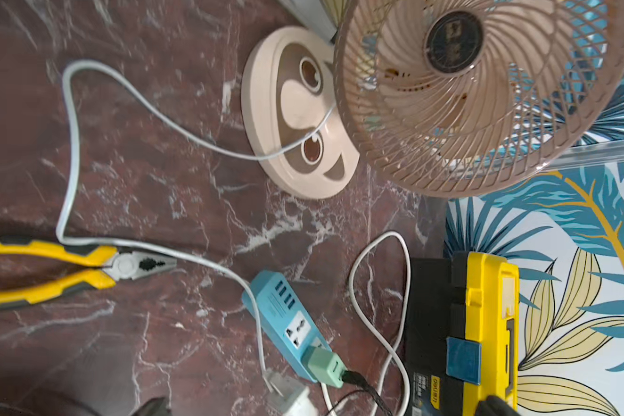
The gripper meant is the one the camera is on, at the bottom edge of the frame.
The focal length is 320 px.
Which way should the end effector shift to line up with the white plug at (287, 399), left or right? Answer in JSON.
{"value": "left"}

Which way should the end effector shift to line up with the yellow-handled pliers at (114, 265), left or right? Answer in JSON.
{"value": "left"}

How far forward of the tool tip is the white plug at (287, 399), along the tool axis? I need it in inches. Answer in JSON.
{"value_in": 2.3}

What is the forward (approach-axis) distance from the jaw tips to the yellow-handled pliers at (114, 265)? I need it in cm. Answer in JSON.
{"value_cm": 17.0}

